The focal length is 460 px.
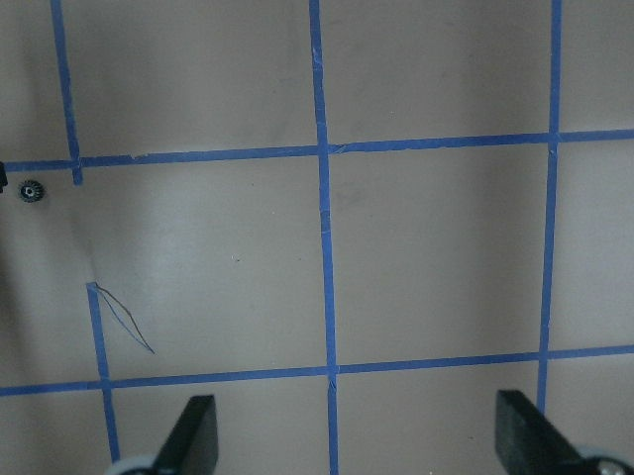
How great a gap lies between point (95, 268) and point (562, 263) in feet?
1.625

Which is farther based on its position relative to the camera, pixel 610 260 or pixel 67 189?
pixel 610 260

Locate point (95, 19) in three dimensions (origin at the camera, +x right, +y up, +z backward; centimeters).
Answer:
(-21.2, 20.7, -43.5)

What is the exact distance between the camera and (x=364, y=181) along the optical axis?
47.3 centimetres

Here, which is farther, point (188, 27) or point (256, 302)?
point (256, 302)

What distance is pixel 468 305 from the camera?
0.502 metres

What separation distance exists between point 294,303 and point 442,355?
0.175 metres

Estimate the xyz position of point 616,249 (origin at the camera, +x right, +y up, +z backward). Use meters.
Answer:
(0.322, -0.013, -0.497)

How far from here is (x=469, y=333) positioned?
50.8cm

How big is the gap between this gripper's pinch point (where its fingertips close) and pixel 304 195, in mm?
330

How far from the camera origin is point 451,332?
0.507 metres

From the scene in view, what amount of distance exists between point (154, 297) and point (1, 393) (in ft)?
0.665

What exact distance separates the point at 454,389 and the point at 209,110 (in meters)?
0.400

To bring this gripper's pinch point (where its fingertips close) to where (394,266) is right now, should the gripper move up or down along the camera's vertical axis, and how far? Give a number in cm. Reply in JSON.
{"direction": "up", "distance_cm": 2.7}

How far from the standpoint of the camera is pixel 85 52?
1.443ft

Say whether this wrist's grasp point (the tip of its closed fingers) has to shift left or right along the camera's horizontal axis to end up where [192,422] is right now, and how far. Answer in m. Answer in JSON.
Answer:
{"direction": "left", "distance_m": 0.047}

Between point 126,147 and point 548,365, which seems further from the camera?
point 548,365

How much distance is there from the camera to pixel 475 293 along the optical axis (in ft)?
1.640

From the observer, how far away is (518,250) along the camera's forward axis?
0.493 meters

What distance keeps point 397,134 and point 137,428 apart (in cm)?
42.8

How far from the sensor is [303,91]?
454 millimetres

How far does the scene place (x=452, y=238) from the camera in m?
0.488

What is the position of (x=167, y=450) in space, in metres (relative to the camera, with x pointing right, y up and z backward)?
(-0.037, -0.052, -0.113)

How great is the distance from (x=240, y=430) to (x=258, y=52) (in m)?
0.405

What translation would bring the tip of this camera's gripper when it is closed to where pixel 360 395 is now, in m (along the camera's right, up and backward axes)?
(0.034, -0.119, -0.356)
